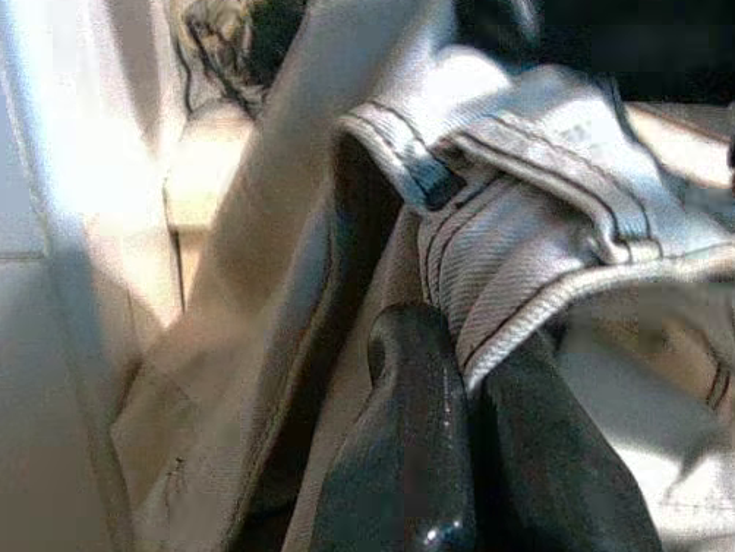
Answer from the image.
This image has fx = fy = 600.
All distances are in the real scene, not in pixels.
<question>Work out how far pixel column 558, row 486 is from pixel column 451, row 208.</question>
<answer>I'd say 4.7 centimetres.</answer>
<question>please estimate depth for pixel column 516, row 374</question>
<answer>7.1 centimetres from the camera.</answer>
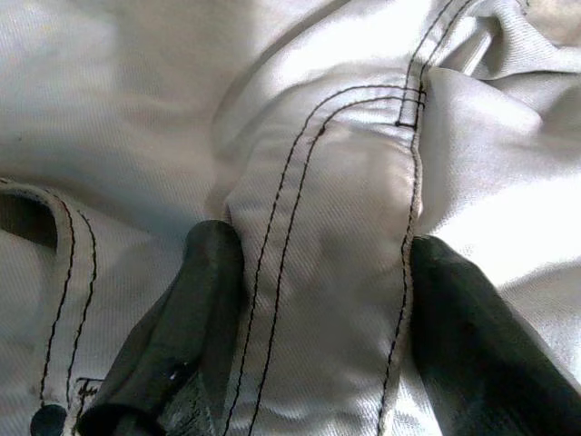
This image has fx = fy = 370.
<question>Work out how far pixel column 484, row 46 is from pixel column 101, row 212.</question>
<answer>I'd say 12.2 centimetres.</answer>
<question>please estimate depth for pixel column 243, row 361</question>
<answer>7.9 centimetres from the camera.</answer>
